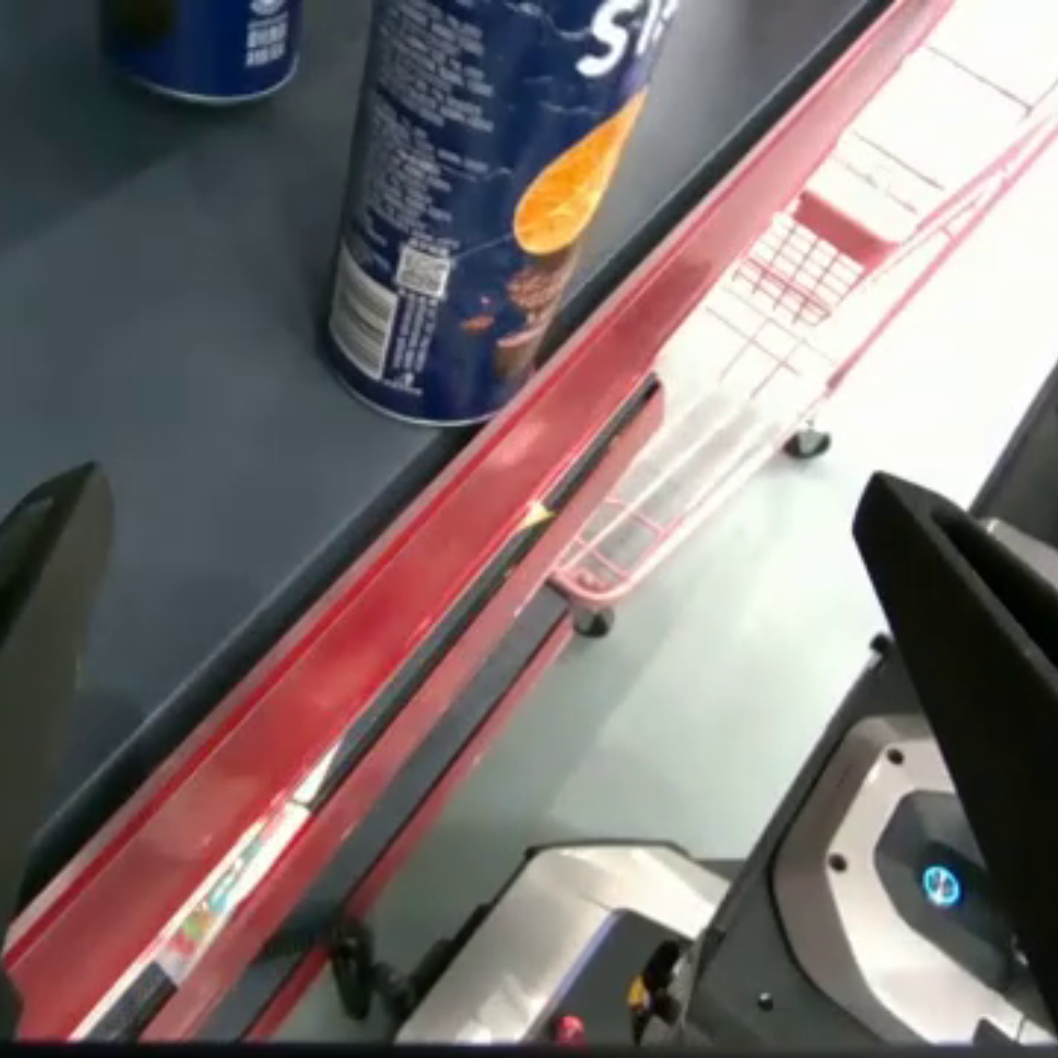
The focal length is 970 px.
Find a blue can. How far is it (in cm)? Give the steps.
Position in the image: (480, 204)
Endpoints: (349, 182), (593, 219)
Apparent size = sqrt((593 - 349)^2 + (219 - 182)^2) = 247 px
Real size: about 6.0 cm
Depth = focal length * real size / apparent size = 970 * 6.0 / 247 = 23.6 cm
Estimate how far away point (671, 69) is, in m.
0.395
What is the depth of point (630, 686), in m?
1.384
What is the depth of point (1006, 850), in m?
0.100
